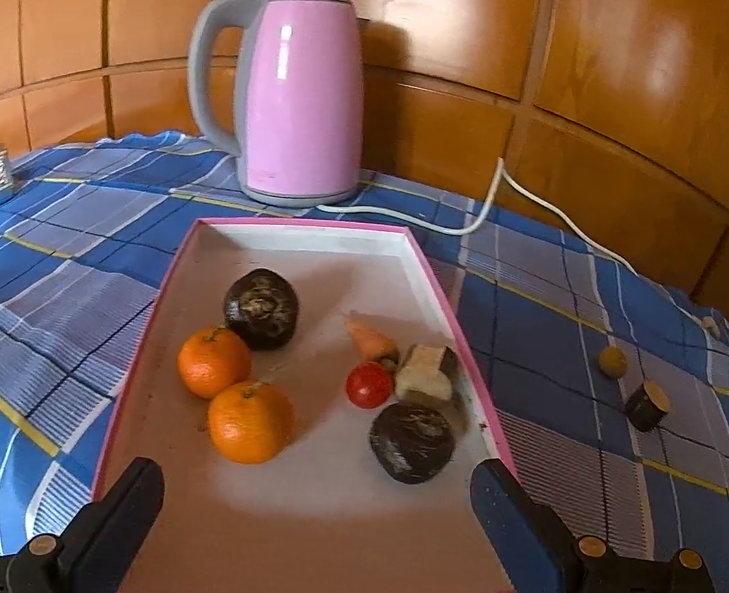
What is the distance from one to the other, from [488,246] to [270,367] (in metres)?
0.301

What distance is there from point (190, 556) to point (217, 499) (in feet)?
0.104

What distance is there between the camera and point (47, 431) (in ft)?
0.535

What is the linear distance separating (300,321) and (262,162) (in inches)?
8.65

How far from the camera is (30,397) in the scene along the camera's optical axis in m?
0.175

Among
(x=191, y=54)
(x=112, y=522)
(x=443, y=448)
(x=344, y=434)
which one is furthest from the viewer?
(x=191, y=54)

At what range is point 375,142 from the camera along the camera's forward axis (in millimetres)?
566

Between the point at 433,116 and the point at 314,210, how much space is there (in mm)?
242

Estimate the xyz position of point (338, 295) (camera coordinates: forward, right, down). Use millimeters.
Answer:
(303, -20, 0)

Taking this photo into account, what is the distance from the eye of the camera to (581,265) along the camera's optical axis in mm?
452

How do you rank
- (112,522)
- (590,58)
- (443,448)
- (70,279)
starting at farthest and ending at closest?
(590,58) > (70,279) > (443,448) > (112,522)

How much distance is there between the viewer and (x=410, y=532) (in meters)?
0.162

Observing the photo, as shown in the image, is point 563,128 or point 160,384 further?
point 563,128

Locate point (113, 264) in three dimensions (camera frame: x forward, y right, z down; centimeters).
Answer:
(30.7, -22.3, -3.6)

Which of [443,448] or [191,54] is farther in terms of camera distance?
[191,54]

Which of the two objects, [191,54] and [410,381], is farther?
[191,54]

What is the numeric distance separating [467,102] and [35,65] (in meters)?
0.982

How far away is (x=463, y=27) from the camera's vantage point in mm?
441

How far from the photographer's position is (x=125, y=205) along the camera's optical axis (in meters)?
0.408

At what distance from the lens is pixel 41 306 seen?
24.4 cm

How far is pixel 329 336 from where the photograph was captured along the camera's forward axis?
0.866 ft

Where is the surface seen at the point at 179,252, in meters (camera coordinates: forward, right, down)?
(0.272, -0.135, -0.036)

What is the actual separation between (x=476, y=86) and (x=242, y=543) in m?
0.564
